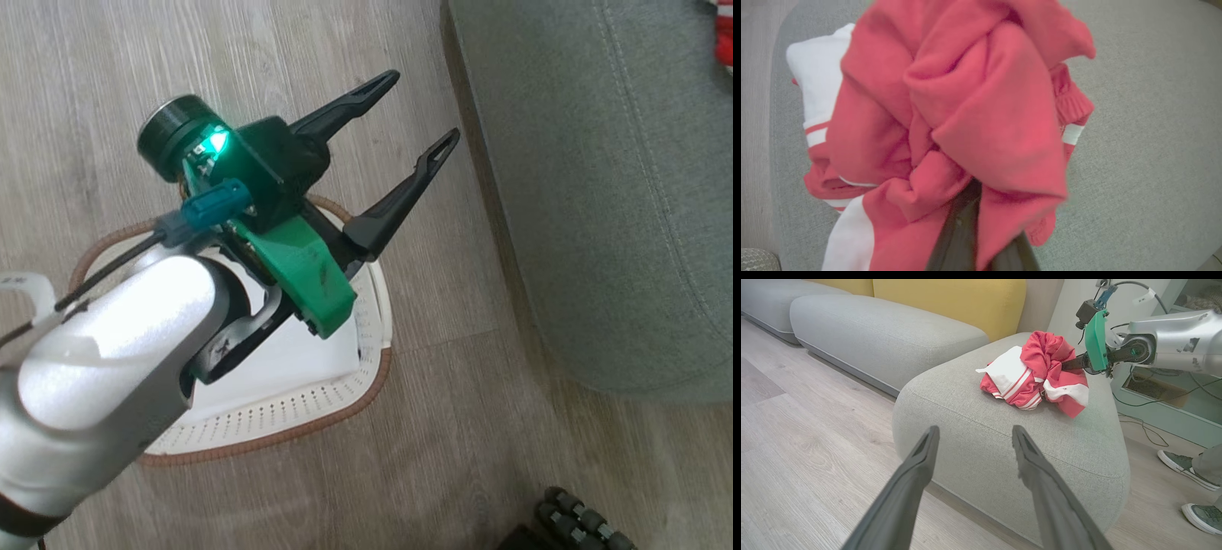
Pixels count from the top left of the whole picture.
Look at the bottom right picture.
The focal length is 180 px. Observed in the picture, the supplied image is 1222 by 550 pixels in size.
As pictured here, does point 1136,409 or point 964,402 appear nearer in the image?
point 964,402

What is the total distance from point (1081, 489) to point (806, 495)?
2.321 feet

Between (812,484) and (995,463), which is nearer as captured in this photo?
(995,463)

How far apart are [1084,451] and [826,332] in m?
1.249

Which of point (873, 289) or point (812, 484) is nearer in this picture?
point (812, 484)

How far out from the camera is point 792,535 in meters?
0.418

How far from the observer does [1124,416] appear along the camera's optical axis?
125.6 cm

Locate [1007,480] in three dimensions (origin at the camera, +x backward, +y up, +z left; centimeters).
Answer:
(-35.9, -14.0, -5.4)

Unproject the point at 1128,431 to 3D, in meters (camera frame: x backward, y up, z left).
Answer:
(-1.099, -0.143, -0.907)

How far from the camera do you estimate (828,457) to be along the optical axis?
0.613 m

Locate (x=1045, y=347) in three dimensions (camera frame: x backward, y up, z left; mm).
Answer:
(-376, 124, -133)

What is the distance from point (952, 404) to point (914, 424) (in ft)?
0.349

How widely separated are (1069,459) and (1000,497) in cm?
16.3

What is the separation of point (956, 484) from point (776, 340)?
1.808m

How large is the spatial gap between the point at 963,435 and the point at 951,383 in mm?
139

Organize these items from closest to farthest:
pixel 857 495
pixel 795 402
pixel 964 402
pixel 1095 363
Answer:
pixel 1095 363 → pixel 964 402 → pixel 857 495 → pixel 795 402

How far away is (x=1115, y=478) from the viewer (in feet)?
1.061

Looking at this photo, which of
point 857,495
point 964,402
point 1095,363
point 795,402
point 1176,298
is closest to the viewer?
point 1095,363

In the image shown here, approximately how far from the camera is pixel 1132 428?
1.131 m

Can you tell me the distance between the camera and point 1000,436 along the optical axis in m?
0.355

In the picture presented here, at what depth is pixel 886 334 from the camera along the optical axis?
0.757 metres

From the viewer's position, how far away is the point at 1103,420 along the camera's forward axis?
0.412 m

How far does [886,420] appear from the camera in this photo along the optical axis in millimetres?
810
